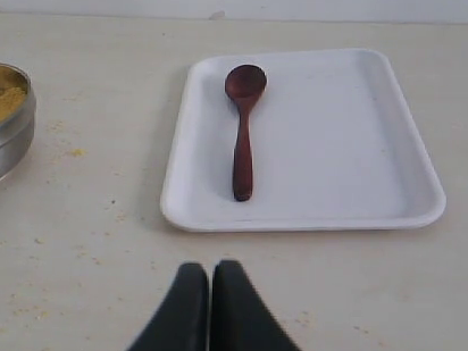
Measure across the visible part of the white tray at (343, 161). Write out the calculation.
Real size ~ 19.6 cm
Edges: (173, 142), (419, 138)
Apparent size = sqrt((419 - 173)**2 + (142 - 138)**2) = 246 px
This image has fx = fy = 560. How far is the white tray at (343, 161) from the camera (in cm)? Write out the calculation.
Distance = focal length * real size / apparent size = 560 * 19.6 / 246 = 44.6 cm
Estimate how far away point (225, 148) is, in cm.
46.7
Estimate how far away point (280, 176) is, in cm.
43.1
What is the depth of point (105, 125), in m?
0.52
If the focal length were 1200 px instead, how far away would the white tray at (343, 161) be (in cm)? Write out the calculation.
Distance = focal length * real size / apparent size = 1200 * 19.6 / 246 = 95.6 cm
